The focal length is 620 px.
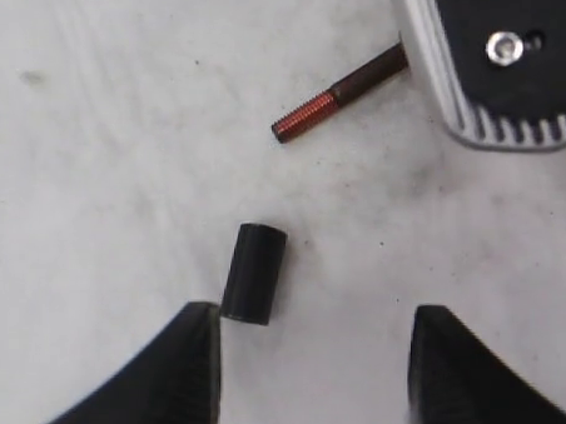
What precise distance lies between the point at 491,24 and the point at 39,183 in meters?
0.19

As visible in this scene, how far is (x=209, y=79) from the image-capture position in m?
0.25

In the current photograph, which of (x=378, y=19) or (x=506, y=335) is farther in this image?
(x=378, y=19)

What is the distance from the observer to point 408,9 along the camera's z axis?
0.09m

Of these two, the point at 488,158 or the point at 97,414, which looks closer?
the point at 97,414

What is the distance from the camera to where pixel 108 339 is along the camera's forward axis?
0.23m

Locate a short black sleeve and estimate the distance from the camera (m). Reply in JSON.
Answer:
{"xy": [253, 272], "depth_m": 0.215}

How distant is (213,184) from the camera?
0.24 metres

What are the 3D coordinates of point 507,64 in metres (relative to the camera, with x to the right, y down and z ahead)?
(0.034, -0.022, 0.091)

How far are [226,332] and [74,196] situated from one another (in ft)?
0.25

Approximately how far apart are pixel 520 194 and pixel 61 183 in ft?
0.57

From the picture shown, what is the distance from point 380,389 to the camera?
220 millimetres

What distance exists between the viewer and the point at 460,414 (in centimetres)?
9.0

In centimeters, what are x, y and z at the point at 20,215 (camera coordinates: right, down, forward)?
(-9.7, 0.1, 23.6)

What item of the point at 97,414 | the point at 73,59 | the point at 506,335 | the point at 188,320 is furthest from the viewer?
the point at 73,59

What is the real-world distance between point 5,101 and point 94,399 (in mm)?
195

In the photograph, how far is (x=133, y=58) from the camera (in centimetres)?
24.9

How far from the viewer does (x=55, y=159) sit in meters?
0.24
